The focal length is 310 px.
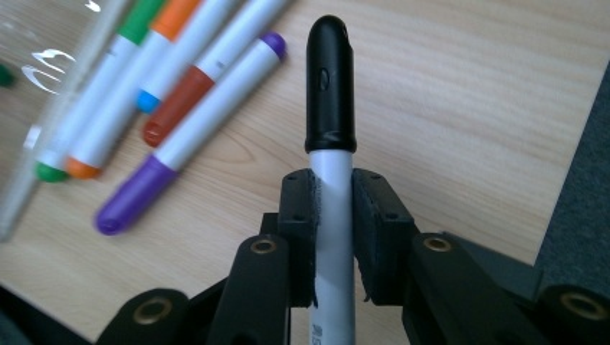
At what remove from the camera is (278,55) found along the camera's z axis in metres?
0.165

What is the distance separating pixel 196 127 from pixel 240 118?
0.080ft

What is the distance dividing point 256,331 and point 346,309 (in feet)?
0.169

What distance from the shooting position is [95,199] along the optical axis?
0.567 feet

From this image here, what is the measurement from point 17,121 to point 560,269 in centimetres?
96.5

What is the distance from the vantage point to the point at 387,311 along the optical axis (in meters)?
0.145

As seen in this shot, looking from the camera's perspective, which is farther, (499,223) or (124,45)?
(124,45)

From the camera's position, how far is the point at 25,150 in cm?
18.3

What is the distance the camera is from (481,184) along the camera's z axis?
151 millimetres

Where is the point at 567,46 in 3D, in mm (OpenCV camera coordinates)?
(133, -64, 157)

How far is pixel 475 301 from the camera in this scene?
54mm

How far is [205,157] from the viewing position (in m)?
0.169

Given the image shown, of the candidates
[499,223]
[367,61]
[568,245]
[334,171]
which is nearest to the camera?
[334,171]

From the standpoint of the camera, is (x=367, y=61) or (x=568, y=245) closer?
(x=367, y=61)

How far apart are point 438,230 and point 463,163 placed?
1.41 inches

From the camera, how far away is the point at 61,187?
0.176 m

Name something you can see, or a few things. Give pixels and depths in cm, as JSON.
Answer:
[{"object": "black cap", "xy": [331, 108], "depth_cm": 10.0}, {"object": "purple marker", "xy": [194, 137], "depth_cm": 15.9}]

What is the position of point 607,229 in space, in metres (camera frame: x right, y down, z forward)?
(0.700, 0.132, 0.719)
